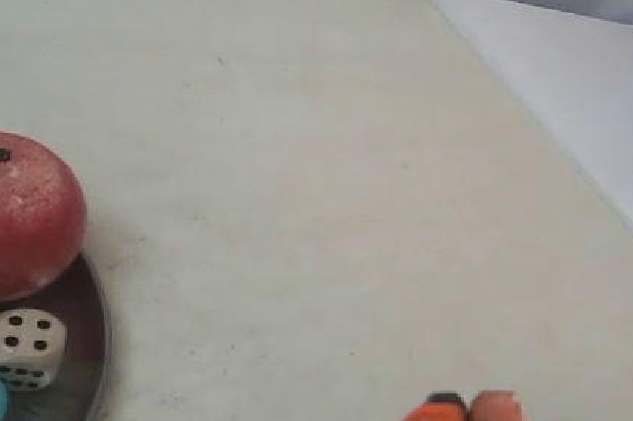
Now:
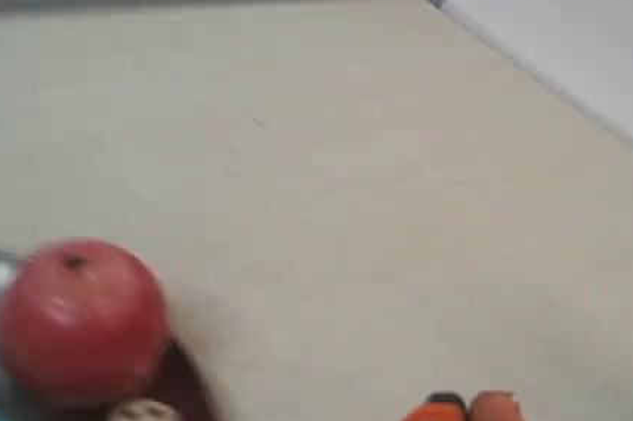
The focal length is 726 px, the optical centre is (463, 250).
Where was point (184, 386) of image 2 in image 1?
[81, 304]
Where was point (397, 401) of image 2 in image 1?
[295, 365]
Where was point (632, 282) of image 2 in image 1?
[546, 300]
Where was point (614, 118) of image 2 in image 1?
[565, 139]
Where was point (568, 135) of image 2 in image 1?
[518, 144]
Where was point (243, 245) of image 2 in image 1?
[172, 174]
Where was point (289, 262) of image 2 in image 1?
[216, 202]
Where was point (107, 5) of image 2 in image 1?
out of view
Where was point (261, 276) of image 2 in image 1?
[183, 210]
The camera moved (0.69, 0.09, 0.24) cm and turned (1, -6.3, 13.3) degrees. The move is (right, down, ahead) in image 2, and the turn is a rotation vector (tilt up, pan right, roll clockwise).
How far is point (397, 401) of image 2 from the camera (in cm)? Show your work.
In image 1: (295, 365)
Lens distortion: small
Without the rotation = (295, 365) rotated by (-1, 6.3, -13.3) degrees = (408, 402)
Disparity in x = 408 - 397 = 11 px
Pixels from centre = 408 - 463 = -55 px
Depth = (focal length × move right - pixels from centre × move ahead) / disparity = (726 × 0.69 - (-55) × 0.24) / 11 = (500.94 - (-13.2)) / 11 = 514.14 / 11 = 46.7 cm
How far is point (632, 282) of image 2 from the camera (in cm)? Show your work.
In image 1: (546, 300)
Lens distortion: small
Without the rotation = (546, 300) rotated by (-1, 6.3, -13.3) degrees = (639, 284)
Disparity in x = 639 - 632 = 7 px, too small to triangulate
Estimated depth ≈ 69.2 cm
